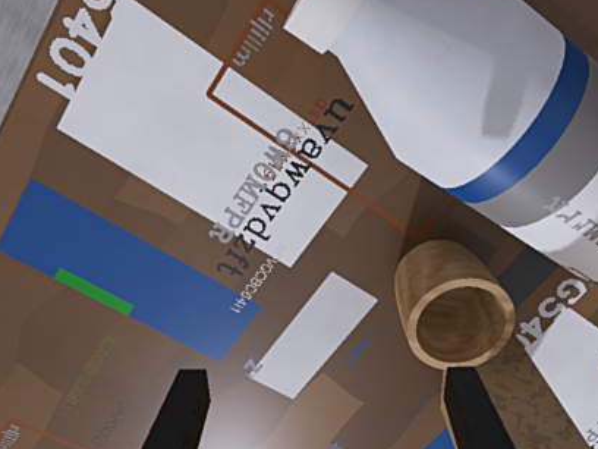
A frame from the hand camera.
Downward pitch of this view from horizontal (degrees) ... 67
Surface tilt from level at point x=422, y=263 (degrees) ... 87
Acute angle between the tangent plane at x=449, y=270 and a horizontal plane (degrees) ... 89
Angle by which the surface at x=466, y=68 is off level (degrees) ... 26
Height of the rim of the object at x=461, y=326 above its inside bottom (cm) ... 3.2
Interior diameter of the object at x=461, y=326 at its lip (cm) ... 3.4
